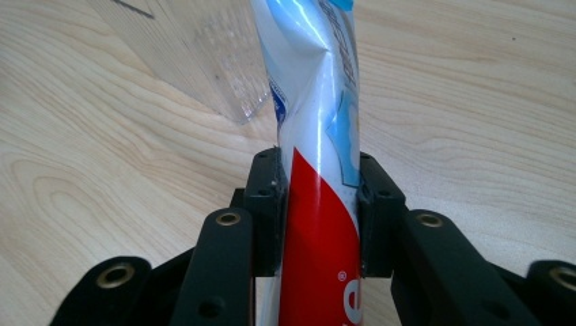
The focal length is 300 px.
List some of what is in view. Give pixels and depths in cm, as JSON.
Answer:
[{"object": "toothpaste tube", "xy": [319, 177], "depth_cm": 7.7}]

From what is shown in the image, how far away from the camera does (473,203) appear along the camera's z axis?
0.523 feet

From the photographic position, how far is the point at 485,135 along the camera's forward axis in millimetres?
174

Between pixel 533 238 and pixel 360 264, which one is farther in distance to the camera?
pixel 533 238

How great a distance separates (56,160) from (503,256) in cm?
29.1

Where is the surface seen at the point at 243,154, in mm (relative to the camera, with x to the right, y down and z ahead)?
(-29, -6, 193)

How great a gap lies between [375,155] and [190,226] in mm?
120

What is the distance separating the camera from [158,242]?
178mm

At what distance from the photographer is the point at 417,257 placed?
0.063 meters

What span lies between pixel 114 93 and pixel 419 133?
0.749 ft

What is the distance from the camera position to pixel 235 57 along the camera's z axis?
0.514 feet

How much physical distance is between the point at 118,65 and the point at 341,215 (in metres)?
0.250

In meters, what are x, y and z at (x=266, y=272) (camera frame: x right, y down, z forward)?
(-0.006, 0.030, 0.082)

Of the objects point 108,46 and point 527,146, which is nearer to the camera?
point 527,146

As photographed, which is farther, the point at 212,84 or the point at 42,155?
the point at 42,155

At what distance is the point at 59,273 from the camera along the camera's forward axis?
0.180 metres

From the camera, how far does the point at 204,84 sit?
17.2cm

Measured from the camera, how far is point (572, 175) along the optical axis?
158 mm
